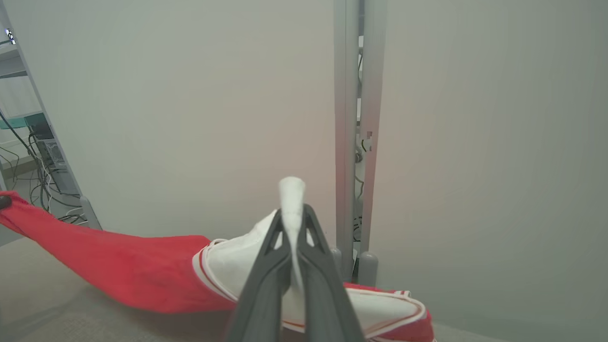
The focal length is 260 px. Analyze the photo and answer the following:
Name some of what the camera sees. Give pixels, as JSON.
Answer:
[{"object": "red band", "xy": [126, 270]}]

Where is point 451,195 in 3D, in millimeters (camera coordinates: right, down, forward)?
(228, 38, 418)

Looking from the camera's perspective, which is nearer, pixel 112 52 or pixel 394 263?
pixel 394 263

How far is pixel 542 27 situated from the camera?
317 mm

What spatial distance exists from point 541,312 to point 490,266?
11.0 centimetres

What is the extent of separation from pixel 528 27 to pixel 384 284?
455 mm

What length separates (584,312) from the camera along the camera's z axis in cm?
38.4

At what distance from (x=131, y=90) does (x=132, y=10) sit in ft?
0.541

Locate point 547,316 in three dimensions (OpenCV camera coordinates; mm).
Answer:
(392, 233, 410)

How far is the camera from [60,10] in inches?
23.50

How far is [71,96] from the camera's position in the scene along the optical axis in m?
0.687

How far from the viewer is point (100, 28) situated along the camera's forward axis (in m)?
0.576

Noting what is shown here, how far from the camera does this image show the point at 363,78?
1.379 feet

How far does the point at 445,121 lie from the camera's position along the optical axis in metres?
0.392

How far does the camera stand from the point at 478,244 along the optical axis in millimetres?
423

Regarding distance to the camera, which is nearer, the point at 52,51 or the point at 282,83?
the point at 282,83

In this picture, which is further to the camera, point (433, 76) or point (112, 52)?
point (112, 52)

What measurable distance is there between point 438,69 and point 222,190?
479 mm
